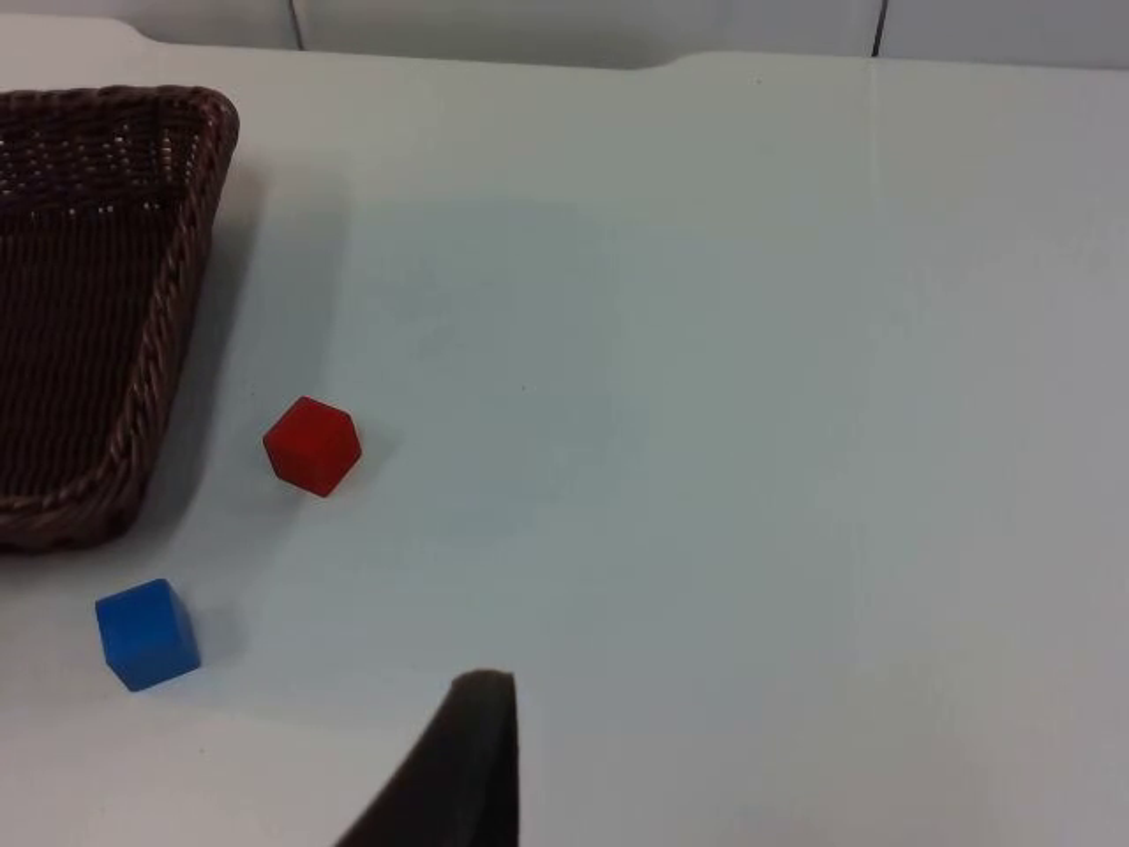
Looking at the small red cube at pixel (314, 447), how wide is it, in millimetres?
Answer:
39 millimetres.
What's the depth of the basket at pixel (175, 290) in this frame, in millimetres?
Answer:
489 millimetres.
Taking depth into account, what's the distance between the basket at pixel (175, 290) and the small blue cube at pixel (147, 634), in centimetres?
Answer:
16.2 centimetres.
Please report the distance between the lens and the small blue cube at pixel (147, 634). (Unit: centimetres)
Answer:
41.6 centimetres.
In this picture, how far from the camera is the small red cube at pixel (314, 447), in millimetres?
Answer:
479 millimetres.
